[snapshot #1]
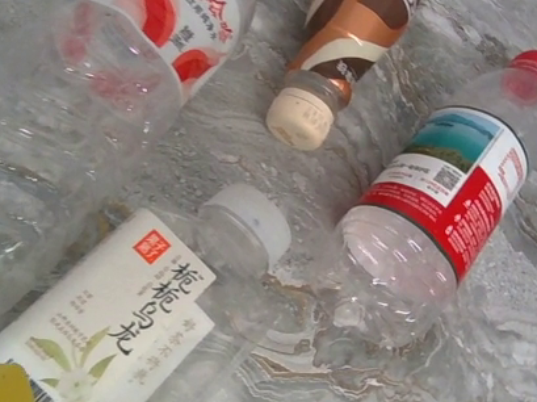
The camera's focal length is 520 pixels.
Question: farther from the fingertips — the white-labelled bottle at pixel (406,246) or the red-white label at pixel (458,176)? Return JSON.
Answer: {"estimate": "red-white label"}

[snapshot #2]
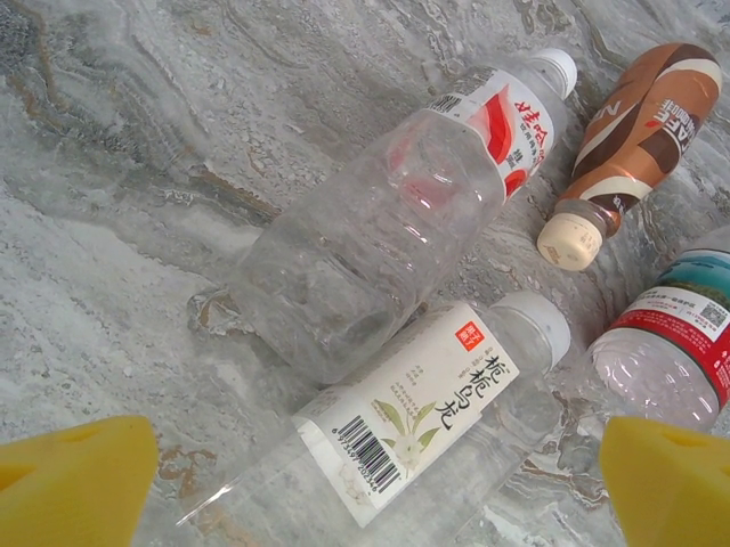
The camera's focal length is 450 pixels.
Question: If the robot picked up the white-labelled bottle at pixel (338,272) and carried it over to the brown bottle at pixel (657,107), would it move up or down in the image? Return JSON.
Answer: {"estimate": "up"}

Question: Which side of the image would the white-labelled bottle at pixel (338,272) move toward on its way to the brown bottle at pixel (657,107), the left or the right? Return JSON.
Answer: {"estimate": "right"}

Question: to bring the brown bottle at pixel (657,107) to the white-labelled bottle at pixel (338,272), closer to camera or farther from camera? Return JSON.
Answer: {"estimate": "closer"}

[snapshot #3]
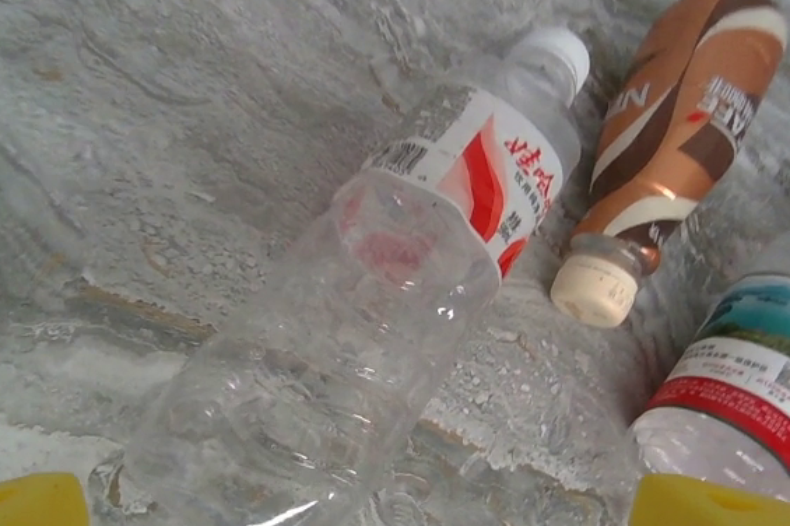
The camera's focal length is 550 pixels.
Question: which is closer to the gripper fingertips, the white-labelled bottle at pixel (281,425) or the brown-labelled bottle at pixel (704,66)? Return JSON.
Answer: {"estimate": "white-labelled bottle"}

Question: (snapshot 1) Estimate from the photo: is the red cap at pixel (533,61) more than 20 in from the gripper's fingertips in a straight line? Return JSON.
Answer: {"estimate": false}

